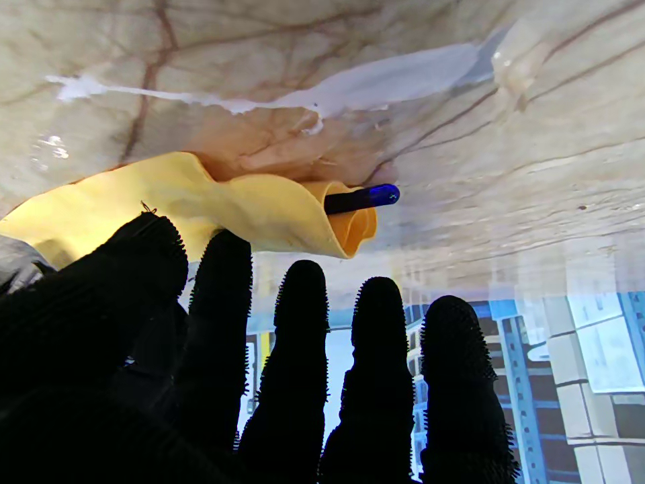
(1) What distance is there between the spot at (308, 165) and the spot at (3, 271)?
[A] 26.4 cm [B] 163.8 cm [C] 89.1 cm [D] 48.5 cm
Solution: [A]
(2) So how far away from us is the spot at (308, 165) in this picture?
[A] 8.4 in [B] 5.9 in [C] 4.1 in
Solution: [C]
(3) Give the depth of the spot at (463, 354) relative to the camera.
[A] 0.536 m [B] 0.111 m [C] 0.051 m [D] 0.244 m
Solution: [B]
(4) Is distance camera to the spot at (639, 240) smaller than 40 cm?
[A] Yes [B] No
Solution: [A]
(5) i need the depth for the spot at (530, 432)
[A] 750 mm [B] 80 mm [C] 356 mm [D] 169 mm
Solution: [C]
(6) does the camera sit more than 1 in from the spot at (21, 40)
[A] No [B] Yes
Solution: [B]
